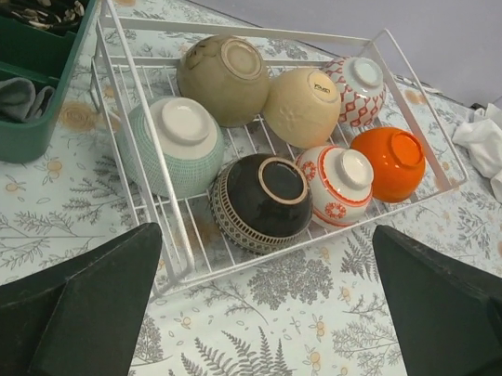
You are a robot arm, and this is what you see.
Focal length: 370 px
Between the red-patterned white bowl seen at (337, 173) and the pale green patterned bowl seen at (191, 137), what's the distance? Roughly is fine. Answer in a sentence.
The direct distance between the red-patterned white bowl seen at (337, 173) and the pale green patterned bowl seen at (191, 137) works out to 17 centimetres.
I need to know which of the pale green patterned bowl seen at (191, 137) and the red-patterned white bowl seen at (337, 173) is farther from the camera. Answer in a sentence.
From the camera's viewpoint, the farther of the pale green patterned bowl seen at (191, 137) and the red-patterned white bowl seen at (337, 173) is the red-patterned white bowl.
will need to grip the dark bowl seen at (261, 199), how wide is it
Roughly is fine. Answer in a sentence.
To grasp the dark bowl seen at (261, 199), the gripper must open about 10 centimetres.
